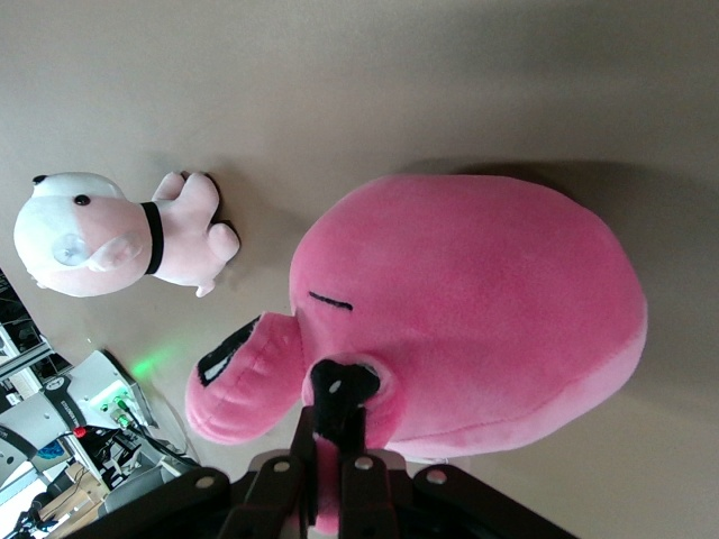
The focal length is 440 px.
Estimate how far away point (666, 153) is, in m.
0.209
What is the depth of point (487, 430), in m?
0.175
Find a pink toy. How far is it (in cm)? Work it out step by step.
Pixel: (483, 292)
Opposite edges: (260, 317), (646, 317)
Apparent size = 646 - 260 = 386 px
Actual size ~ 17.0 cm
Distance = focal length * actual size / apparent size = 440 * 17.0 / 386 = 19.4 cm
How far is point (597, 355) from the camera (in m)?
0.176
